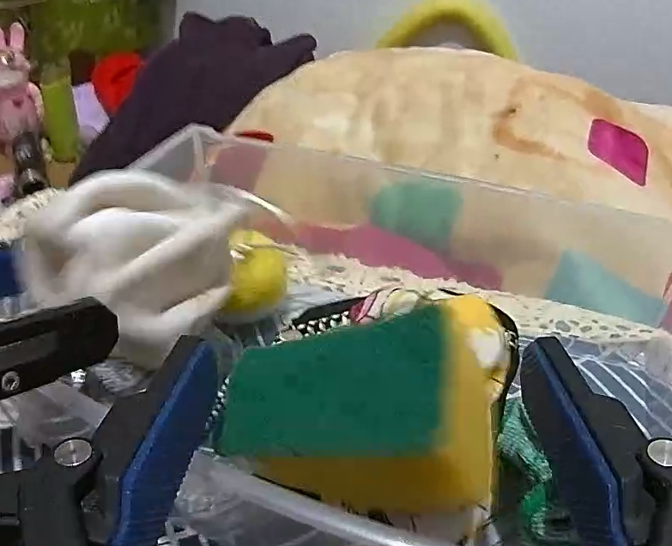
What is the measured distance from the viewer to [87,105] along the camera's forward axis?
96.9 cm

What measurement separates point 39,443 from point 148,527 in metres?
0.15

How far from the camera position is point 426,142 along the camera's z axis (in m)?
0.56

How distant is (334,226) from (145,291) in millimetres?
112

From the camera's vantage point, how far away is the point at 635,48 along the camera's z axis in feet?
3.70

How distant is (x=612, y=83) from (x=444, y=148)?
97.5cm

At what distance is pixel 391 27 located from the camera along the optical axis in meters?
1.36

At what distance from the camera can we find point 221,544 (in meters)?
0.17

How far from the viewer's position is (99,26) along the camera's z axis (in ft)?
4.30

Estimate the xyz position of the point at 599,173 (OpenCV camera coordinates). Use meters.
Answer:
(0.288, -0.104, 0.524)

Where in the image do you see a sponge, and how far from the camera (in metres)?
[364,409], 0.108 metres

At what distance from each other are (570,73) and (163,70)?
3.509 feet

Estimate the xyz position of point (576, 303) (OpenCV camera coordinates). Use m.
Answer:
(0.114, 0.016, 0.235)

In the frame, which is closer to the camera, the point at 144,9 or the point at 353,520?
the point at 353,520

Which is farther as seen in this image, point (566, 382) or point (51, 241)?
point (51, 241)

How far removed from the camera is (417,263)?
25.1 centimetres

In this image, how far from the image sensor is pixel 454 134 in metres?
0.57

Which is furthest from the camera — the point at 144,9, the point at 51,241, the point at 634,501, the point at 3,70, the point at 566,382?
the point at 144,9
